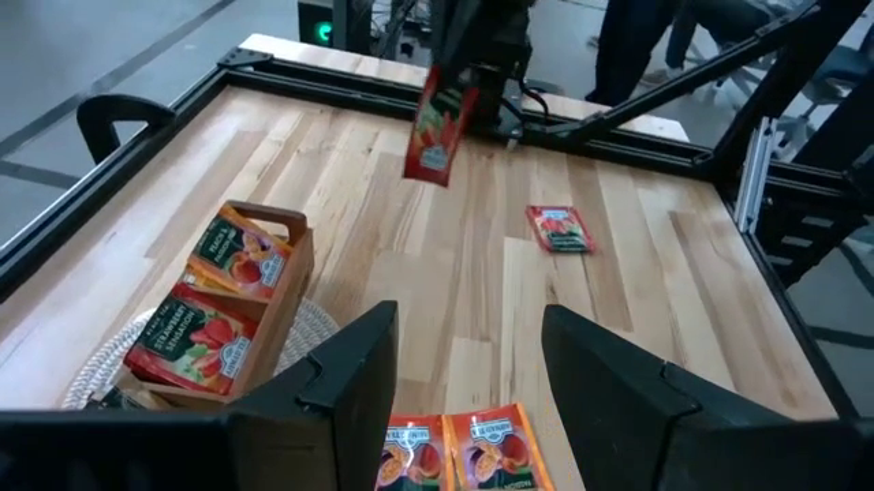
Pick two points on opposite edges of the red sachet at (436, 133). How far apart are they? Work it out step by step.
True size: about 6.2 cm
Edges: (421, 179), (452, 86)
Apparent size = sqrt((452 - 421)^2 + (179 - 86)^2) = 98 px
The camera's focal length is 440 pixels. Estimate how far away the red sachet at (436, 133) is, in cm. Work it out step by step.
Depth = focal length * true size / apparent size = 440 * 6.2 / 98 = 27.8 cm
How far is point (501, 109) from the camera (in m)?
0.654
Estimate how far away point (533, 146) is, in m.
0.642
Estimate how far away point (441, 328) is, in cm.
40.0
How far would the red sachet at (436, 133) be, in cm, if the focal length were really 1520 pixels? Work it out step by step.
Depth = focal length * true size / apparent size = 1520 * 6.2 / 98 = 96.2 cm
